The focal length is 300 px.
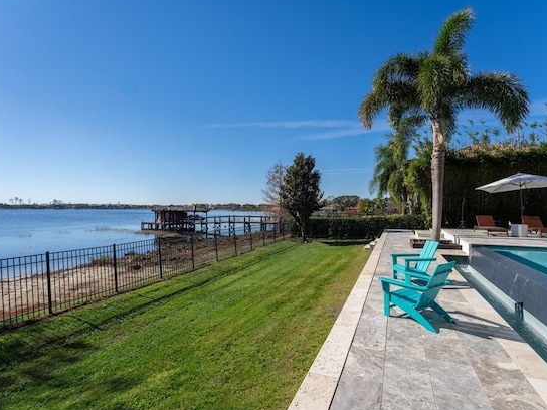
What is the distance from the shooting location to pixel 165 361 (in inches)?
151

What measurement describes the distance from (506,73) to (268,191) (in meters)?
27.0

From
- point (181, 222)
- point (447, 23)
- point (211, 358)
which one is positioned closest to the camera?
point (211, 358)

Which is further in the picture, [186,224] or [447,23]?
[186,224]

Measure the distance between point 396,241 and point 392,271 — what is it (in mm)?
5748

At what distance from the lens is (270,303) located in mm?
5896

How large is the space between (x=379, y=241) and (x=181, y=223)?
3669 cm

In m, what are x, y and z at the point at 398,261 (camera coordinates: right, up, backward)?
(3.40, -1.54, -8.02)

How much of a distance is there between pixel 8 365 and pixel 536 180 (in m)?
15.7

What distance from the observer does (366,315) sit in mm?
4301

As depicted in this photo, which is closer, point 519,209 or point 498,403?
point 498,403

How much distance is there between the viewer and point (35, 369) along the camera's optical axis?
397cm

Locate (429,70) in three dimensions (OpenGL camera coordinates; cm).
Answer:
(462, 396, -869)

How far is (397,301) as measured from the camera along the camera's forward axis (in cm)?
424

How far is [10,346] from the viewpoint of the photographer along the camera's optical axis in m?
4.58

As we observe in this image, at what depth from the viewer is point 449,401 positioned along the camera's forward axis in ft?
7.80

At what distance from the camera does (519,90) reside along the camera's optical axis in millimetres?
9434

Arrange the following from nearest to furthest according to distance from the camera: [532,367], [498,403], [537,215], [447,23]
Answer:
[498,403]
[532,367]
[447,23]
[537,215]

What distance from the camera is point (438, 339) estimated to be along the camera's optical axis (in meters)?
3.52

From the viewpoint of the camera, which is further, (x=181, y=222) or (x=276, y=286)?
(x=181, y=222)

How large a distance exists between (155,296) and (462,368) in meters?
6.17

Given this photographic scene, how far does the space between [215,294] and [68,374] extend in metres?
3.37

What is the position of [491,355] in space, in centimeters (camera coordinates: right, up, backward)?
(228, -157, -309)
